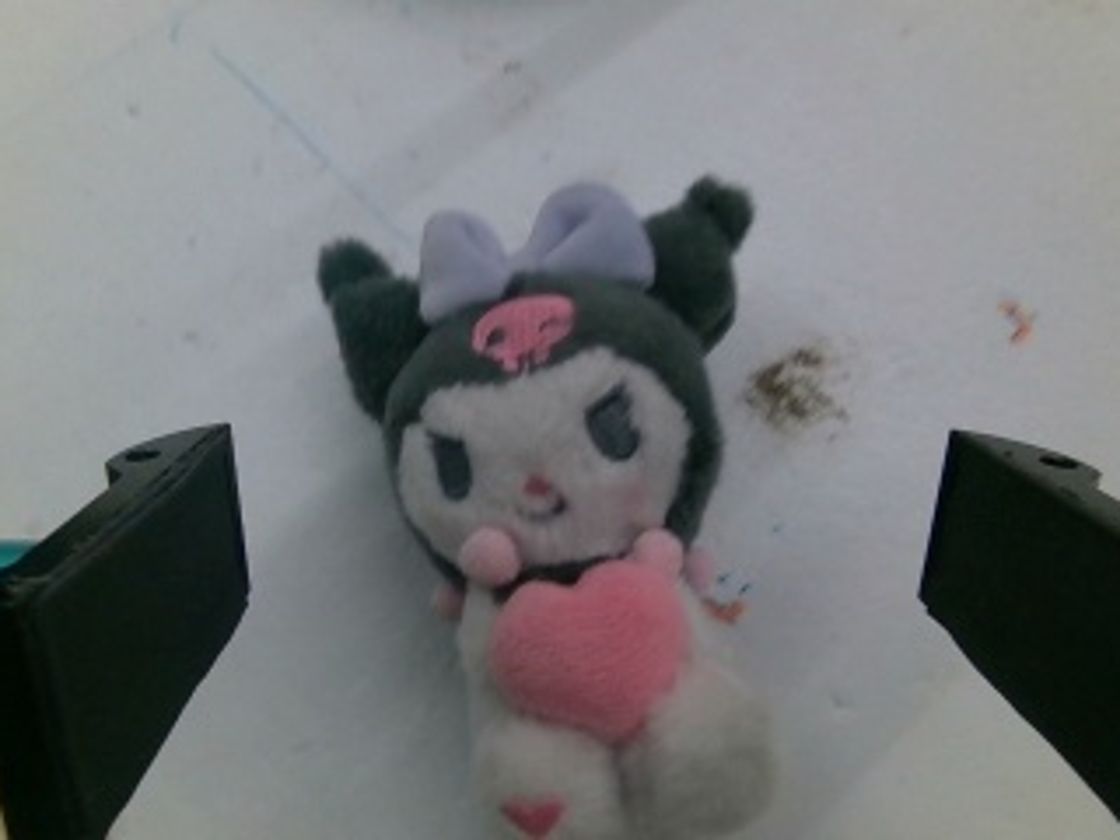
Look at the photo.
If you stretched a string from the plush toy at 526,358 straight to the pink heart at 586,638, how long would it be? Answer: Somewhere around 47 mm.
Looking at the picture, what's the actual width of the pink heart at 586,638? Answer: Something like 26 mm.
